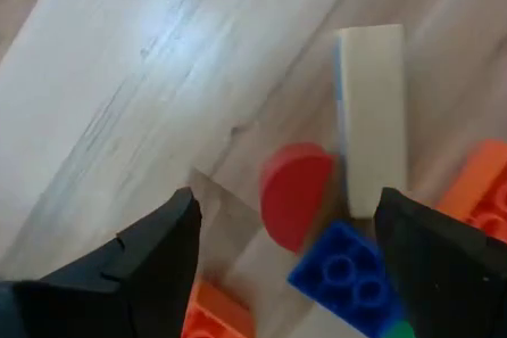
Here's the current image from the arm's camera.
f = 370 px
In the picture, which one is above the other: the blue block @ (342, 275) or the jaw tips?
The jaw tips.

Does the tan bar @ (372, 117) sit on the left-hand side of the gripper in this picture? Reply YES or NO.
NO.

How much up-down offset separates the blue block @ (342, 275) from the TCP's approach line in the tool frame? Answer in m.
0.045 m down.

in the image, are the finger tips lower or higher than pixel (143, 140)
Lower.

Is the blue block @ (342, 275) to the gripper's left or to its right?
Right.

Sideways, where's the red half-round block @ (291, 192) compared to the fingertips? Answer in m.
0.004 m right.

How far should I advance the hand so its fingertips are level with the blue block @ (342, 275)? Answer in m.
0.025 m.

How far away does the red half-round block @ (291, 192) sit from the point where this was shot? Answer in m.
0.132 m.

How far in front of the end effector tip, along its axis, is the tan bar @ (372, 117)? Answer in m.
0.041 m.

